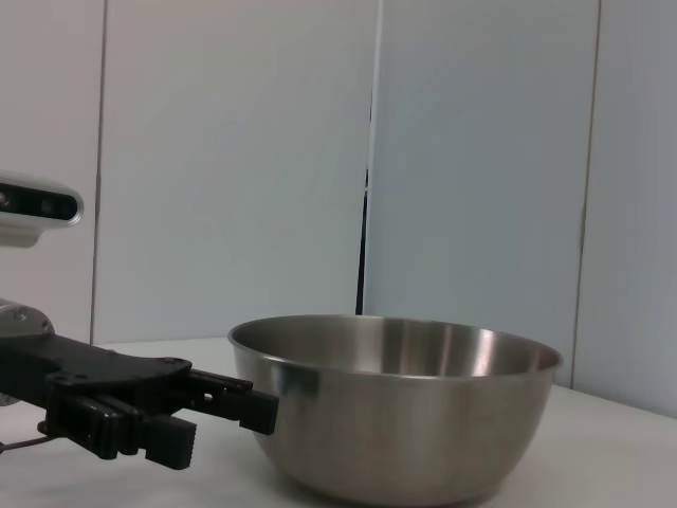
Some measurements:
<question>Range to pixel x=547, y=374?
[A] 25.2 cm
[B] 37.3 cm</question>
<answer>[B]</answer>
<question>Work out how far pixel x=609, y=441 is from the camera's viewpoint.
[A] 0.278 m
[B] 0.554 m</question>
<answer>[B]</answer>
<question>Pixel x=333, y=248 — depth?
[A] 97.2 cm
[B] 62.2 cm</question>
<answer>[A]</answer>
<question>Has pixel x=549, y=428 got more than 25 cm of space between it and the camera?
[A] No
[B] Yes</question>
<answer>[B]</answer>
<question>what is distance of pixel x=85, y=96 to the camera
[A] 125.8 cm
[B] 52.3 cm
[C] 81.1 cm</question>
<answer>[C]</answer>
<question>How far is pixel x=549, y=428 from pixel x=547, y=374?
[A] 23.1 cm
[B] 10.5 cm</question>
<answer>[A]</answer>
